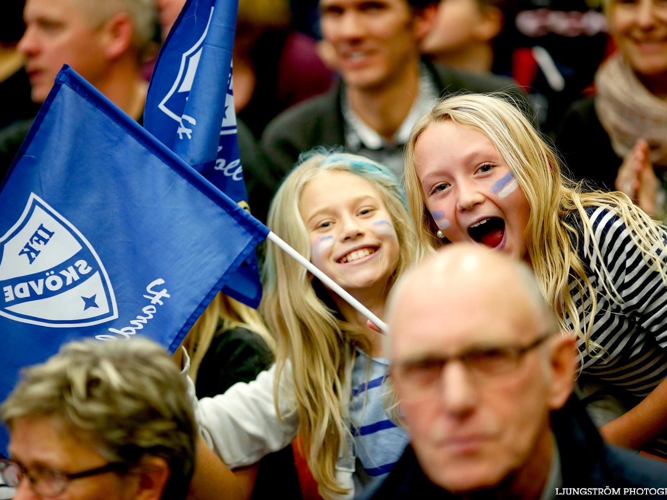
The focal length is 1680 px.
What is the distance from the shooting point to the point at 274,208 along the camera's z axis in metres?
6.98

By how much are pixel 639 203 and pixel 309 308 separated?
185 cm

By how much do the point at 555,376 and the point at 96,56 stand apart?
242 inches

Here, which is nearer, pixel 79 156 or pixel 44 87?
pixel 79 156

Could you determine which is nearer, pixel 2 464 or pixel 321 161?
pixel 2 464

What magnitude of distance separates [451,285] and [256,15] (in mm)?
6848

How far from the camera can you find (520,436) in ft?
11.1

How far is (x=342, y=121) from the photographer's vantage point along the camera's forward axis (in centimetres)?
915

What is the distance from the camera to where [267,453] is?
6.49 m

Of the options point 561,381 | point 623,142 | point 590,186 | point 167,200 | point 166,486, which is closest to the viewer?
point 561,381

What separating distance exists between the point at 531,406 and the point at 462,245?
429 mm

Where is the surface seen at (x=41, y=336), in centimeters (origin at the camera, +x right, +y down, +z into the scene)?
(-94, 28, 540)

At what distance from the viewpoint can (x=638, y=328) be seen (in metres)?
5.67

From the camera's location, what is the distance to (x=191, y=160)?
5.91 metres

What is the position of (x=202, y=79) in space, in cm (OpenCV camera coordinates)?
(-47, -62, 609)

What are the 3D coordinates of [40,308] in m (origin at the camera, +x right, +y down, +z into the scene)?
(-0.94, 0.19, 5.39)

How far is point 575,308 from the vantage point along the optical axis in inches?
218

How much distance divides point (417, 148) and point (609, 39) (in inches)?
203

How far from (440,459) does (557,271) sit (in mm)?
2206

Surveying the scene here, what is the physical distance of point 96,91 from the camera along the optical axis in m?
5.41

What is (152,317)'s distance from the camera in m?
5.33

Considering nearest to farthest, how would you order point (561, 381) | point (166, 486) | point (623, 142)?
point (561, 381) < point (166, 486) < point (623, 142)

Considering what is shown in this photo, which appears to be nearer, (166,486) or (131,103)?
(166,486)
